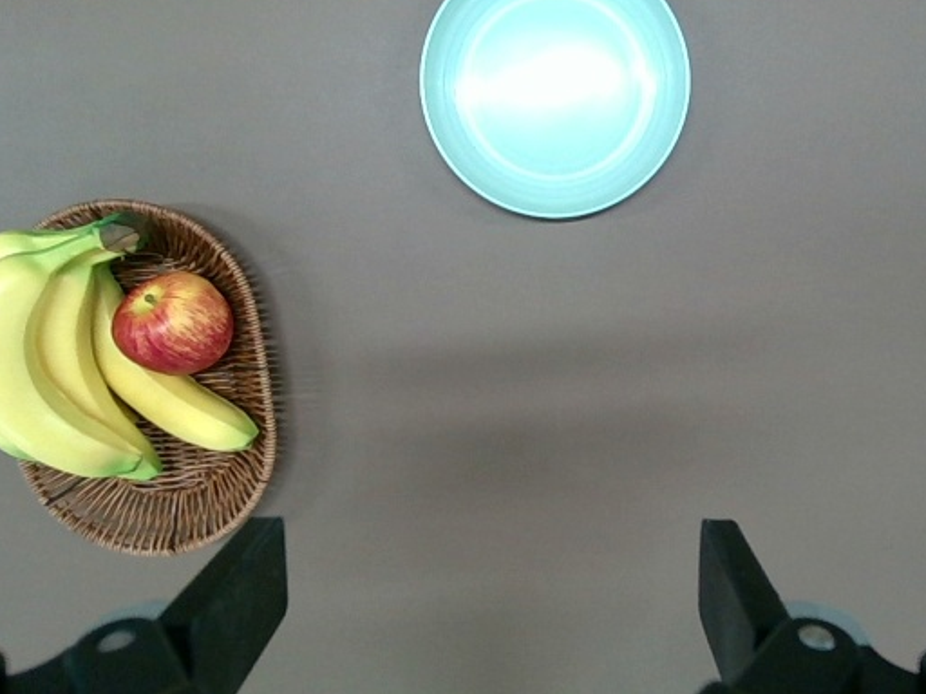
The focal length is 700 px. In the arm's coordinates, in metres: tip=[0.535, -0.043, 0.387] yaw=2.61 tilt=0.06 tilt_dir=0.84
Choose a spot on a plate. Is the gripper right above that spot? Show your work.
Plate: at (556, 64)
Going straight down, the gripper lands at: (532, 278)
Error right in the picture ≈ 0.020 m
Error up in the picture ≈ 0.163 m
Picture right, in the arm's axes = (cos(yaw), sin(yaw)) = (cos(2.61), sin(2.61)) = (-0.862, 0.507)
Picture up, in the arm's axes = (-sin(yaw), cos(yaw)) = (-0.507, -0.862)
Move = error right × picture right + error up × picture up = 0.020 × (-0.862, 0.507) + 0.163 × (-0.507, -0.862) = (-0.100, -0.130) m
New position = tip + move = (0.535, -0.043) + (-0.100, -0.130) = (0.435, -0.173) m
Length of the move = √((-0.100)² + (-0.130)²) = 0.164 m
Lined up (within 0.02 m)? 0.164 ≥ 0.02, so no
